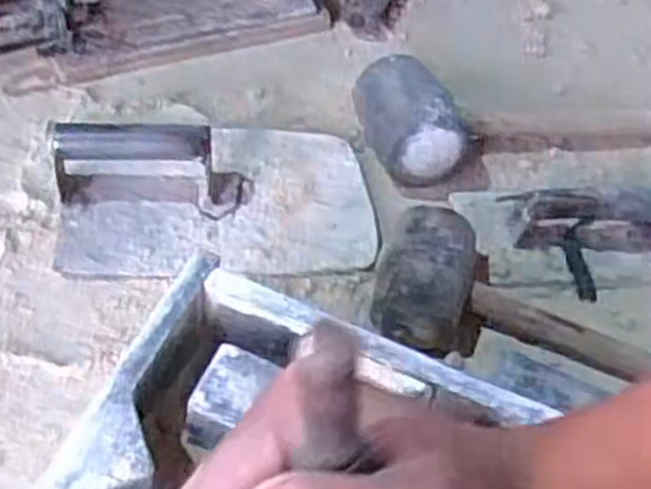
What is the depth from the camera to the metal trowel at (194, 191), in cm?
63.6
